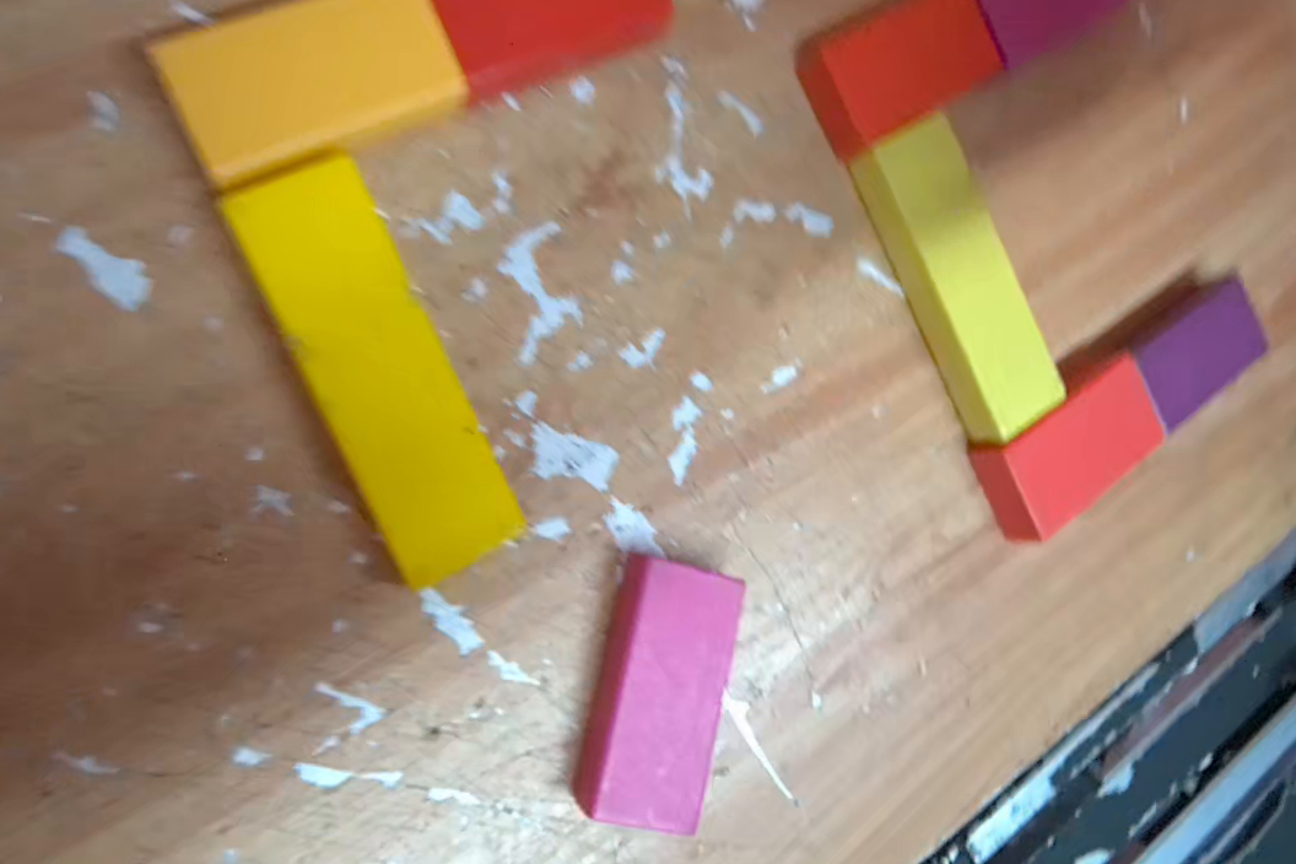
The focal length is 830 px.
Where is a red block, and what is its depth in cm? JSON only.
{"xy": [546, 0], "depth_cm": 20.3}
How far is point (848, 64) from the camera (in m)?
0.23
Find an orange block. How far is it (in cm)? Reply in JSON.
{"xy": [890, 66], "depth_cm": 23.6}
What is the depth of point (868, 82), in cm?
23.4
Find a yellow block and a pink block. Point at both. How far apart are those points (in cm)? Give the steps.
Yellow block: pixel (317, 246), depth ≈ 18.3 cm
Pink block: pixel (644, 767), depth ≈ 19.8 cm
Difference across the image ≈ 13.5 cm
Depth difference = 19.8 - 18.3 = 1.5 cm
Straight-line distance = √(difference across the image² + depth difference²) = √(13.5² + 1.5²) = 13.6 cm
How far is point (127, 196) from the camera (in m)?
0.18
